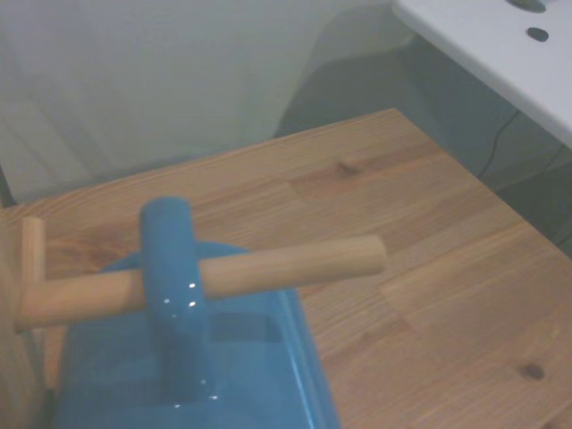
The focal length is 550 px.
distance from camera to the surface at x=466, y=32? Roughly is fine.
roughly 73 centimeters
how much farther is the surface at x=446, y=154 compared to the surface at x=542, y=251
Roughly is fine.
roughly 8 centimeters
Between the surface at x=162, y=133 and the surface at x=367, y=109, which is nearer the lens?
the surface at x=162, y=133
Report the depth value at the surface at x=390, y=136. Roughly is fine.
roughly 56 centimeters
How far away from the viewer does the surface at x=269, y=33 sit? Roughly is fine.
roughly 83 centimeters
Distance, the surface at x=542, y=251 to the surface at x=162, y=133? Roughly is fine.
roughly 58 centimeters
